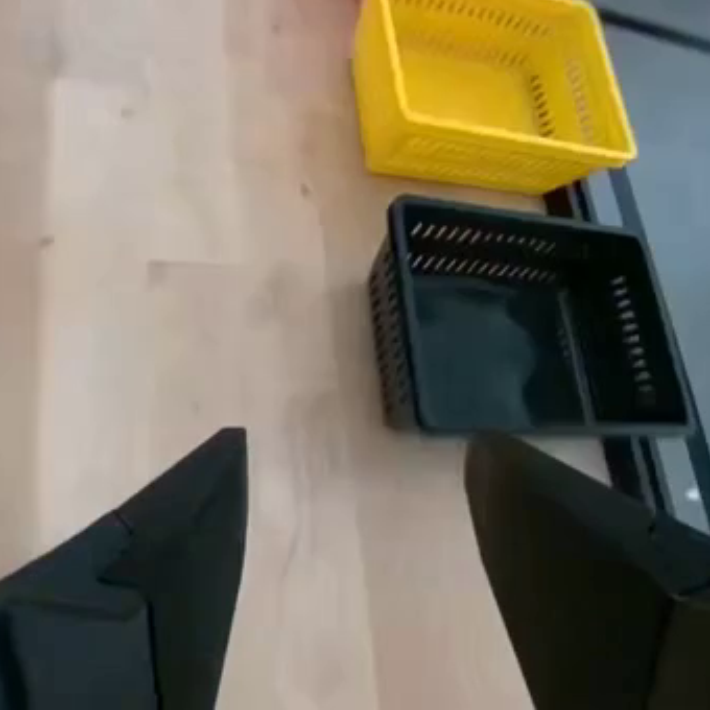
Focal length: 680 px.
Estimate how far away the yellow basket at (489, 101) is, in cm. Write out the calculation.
Physical size ≈ 15.4 cm
Opposite edges: (354, 59), (619, 96)
Size in the image = √((619 − 354)² + (96 − 59)²) = 268 px
Depth = focal length × physical size ÷ size in the image = 680 × 15.4 ÷ 268 = 39.1 cm
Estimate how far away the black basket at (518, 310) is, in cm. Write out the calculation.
Physical size ≈ 11.3 cm
Opposite edges: (530, 216), (530, 431)
Size in the image = 431 − 216 = 215 px
Depth = focal length × physical size ÷ size in the image = 680 × 11.3 ÷ 215 = 35.7 cm
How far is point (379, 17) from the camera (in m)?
0.354
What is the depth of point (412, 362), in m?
0.286
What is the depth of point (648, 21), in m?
2.108
